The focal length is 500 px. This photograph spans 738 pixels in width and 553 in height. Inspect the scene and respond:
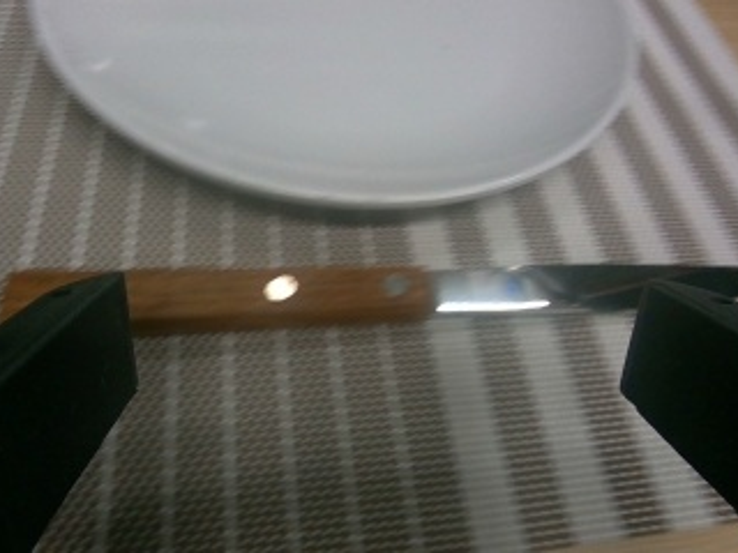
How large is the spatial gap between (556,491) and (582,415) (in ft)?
0.066

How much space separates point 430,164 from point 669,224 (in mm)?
78

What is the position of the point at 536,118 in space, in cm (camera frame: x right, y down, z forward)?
(5.3, -5.0, 16.2)

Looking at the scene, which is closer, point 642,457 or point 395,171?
point 642,457

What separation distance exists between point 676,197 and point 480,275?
0.080 metres

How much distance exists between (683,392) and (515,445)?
0.147 feet

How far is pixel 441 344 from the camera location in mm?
128

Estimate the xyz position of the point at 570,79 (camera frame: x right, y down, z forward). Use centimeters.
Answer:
(6.7, -6.6, 17.1)

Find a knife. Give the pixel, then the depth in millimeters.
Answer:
(351, 296), 120 millimeters

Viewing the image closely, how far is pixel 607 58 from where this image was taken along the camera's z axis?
0.172m

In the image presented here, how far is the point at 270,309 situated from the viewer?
11.5 cm

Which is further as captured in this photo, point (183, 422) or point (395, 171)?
point (395, 171)

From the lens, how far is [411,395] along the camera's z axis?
121mm

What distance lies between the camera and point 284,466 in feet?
0.355

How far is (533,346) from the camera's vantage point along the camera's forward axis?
5.20 inches

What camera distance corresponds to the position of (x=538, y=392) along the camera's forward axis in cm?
12.6

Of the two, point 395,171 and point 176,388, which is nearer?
point 176,388

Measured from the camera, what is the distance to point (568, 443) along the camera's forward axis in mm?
121
